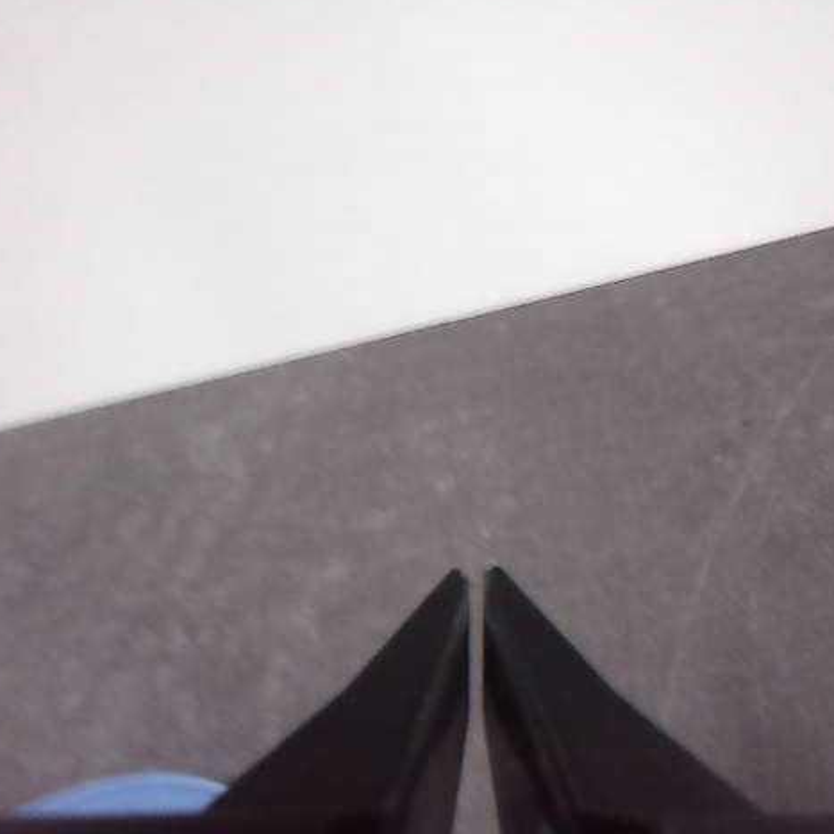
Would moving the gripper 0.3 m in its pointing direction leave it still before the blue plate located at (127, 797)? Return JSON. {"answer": false}
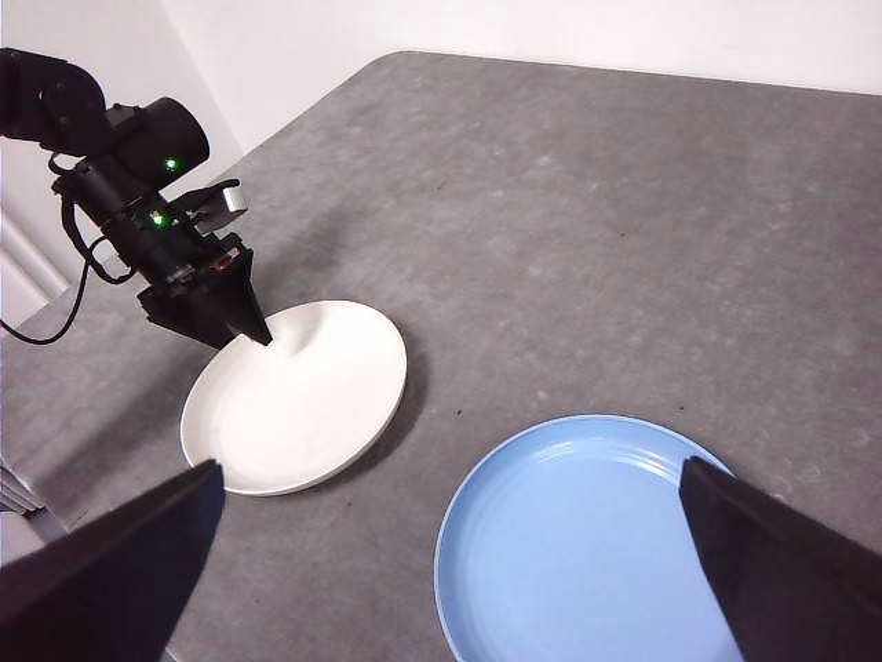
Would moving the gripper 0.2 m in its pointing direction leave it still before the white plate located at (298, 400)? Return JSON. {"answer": true}
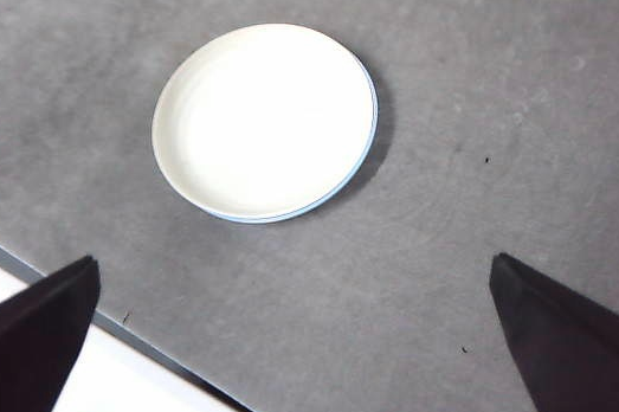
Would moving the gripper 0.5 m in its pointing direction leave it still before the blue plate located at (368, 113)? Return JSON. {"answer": false}
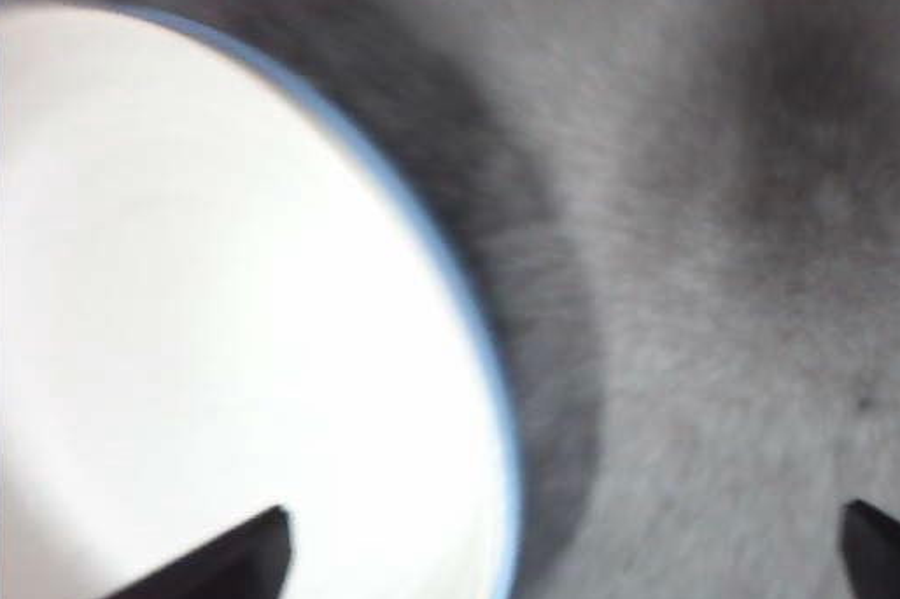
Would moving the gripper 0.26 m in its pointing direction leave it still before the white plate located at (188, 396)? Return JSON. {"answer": false}
